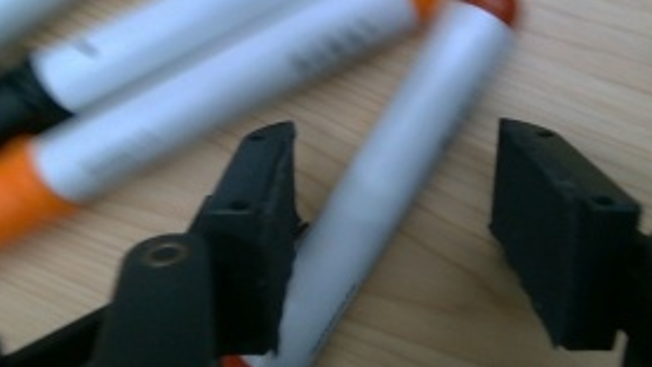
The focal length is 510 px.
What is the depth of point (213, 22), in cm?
10.5
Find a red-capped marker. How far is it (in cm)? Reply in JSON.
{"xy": [389, 184], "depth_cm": 9.8}
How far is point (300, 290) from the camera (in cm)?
9.8
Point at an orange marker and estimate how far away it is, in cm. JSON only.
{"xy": [210, 92], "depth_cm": 10.1}
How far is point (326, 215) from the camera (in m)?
0.100
